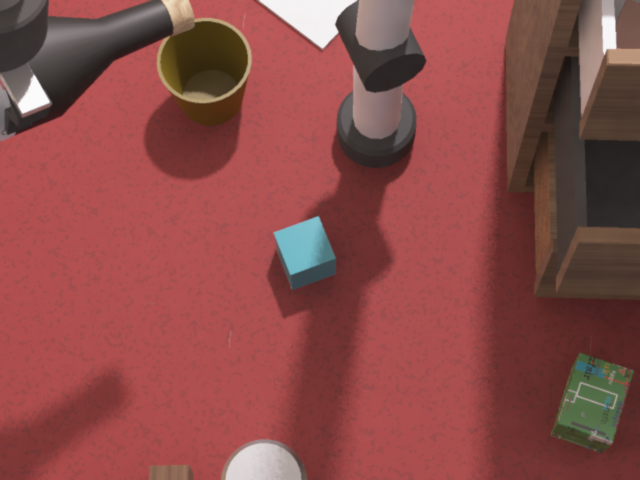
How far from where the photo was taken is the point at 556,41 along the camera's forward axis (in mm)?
1037

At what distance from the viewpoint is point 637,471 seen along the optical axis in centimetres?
121.8

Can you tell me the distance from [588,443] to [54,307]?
48.0cm

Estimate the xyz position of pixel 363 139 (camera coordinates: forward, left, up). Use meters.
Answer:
(1.290, -0.039, 0.090)

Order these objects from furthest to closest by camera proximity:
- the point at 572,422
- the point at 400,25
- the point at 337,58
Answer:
the point at 337,58 > the point at 572,422 > the point at 400,25

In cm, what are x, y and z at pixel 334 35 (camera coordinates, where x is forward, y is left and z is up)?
(136.1, -1.4, 19.4)

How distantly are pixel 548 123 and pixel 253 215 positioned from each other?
290 millimetres

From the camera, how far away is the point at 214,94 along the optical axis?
1343 mm

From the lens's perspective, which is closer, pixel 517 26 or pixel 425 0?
pixel 517 26

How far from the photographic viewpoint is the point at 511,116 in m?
1.290

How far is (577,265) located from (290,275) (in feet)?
0.930

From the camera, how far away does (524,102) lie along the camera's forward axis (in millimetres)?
1189

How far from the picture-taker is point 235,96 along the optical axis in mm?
1280

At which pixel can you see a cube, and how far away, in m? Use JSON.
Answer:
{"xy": [305, 253], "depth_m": 1.246}

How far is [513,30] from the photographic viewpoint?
129.3cm

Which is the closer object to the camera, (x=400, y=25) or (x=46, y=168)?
(x=400, y=25)

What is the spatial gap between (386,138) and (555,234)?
19.5 cm

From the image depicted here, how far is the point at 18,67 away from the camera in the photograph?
0.904 metres
